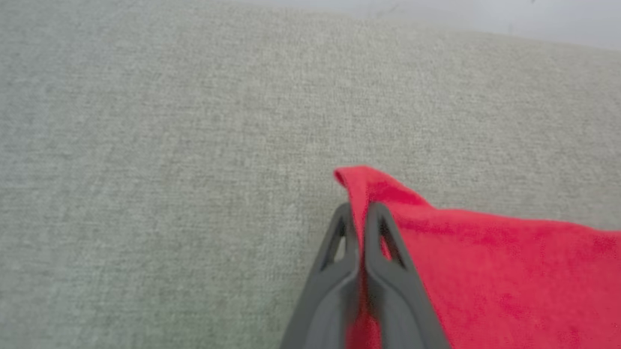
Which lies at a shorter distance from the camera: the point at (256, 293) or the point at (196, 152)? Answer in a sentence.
The point at (256, 293) sits closer.
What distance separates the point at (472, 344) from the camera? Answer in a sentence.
The point at (472, 344) sits about 9.9 cm away.
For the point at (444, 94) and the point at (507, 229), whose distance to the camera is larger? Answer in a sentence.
The point at (444, 94) is further away.
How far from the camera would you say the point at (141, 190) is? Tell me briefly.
13.1 cm or so.
